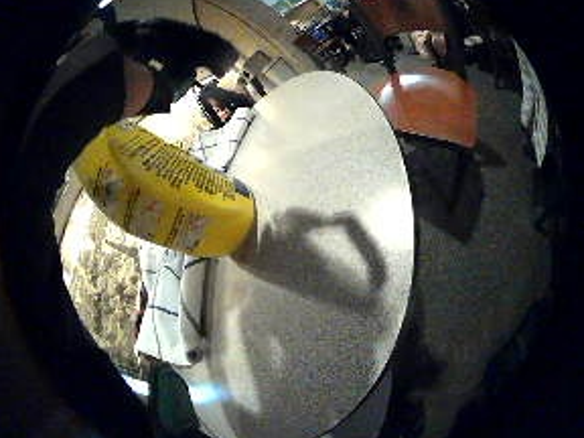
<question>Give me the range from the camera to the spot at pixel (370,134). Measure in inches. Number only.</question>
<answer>2.3</answer>
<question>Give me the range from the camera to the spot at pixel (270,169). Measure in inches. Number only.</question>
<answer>4.5</answer>
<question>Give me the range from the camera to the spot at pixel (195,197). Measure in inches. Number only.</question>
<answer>2.5</answer>
